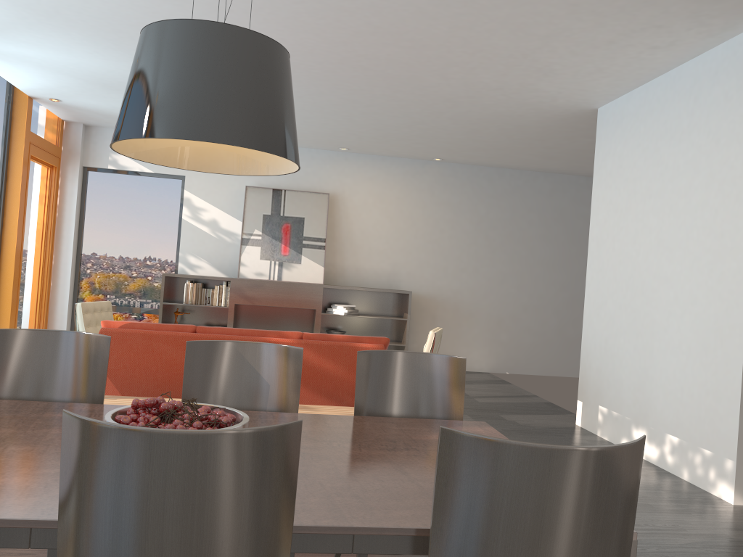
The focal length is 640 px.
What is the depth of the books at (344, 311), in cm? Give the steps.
Opposite edges: (326, 311), (358, 312)
Actual size ≈ 45.4 cm
Size in the image = √((358 - 326)² + (312 - 311)²) = 32 px
Distance from the camera = focal length · actual size / size in the image = 640 · 45.4 / 32 = 908.0 cm
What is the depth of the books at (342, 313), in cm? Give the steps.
Opposite edges: (325, 312), (359, 312)
Actual size ≈ 46.7 cm
Size in the image = 359 - 325 = 34 px
Distance from the camera = focal length · actual size / size in the image = 640 · 46.7 / 34 = 879.1 cm
